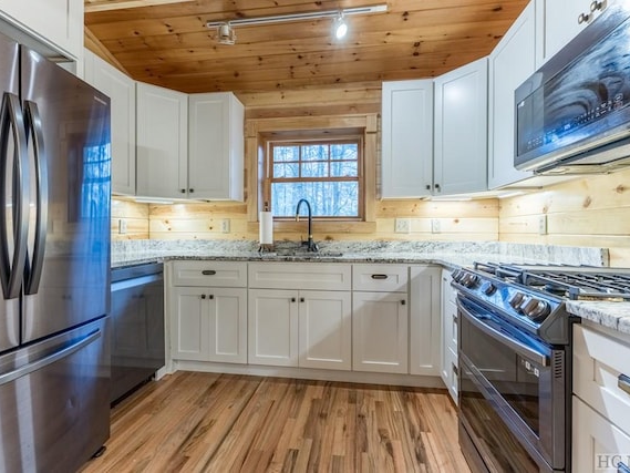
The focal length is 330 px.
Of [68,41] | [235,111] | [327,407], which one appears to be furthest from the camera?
[235,111]

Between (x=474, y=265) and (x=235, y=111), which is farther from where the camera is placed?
(x=235, y=111)

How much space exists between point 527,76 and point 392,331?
170 centimetres

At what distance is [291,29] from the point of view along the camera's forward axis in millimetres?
2497

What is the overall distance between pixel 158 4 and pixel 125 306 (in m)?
2.15

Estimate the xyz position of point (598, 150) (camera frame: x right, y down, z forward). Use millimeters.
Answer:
(997, -304, 1149)

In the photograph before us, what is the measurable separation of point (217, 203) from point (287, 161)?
0.78m

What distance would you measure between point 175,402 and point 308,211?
1.80m

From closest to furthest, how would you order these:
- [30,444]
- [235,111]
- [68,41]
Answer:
[30,444]
[68,41]
[235,111]

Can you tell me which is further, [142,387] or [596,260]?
[142,387]

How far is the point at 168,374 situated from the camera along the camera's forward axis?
2489 millimetres

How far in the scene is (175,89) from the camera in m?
3.17

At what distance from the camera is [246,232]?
3.09 meters

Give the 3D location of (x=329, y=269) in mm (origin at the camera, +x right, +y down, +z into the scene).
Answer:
(105, 240, 2358)

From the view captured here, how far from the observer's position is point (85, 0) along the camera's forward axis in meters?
2.15

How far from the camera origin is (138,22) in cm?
251

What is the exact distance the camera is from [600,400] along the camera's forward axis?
2.56 ft

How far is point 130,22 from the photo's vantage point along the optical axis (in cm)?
252

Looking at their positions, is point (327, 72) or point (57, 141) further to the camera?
point (327, 72)

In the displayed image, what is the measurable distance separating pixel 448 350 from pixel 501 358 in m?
0.97

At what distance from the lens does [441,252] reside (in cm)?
277

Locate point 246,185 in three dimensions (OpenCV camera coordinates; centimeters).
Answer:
(-65, -48, 308)

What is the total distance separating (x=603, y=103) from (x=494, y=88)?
4.06 ft
